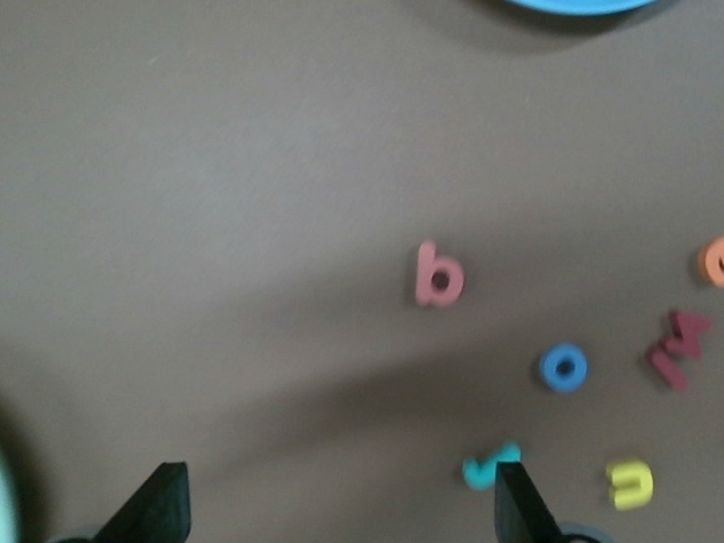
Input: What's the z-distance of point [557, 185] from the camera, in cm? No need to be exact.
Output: About 28 centimeters
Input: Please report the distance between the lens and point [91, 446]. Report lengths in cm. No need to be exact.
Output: About 29 centimeters
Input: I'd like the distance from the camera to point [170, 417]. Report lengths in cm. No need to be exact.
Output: About 29 centimeters
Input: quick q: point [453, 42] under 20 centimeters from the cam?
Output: No
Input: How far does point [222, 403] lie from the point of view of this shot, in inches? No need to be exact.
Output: About 11 inches
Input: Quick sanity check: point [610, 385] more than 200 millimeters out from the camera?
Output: Yes
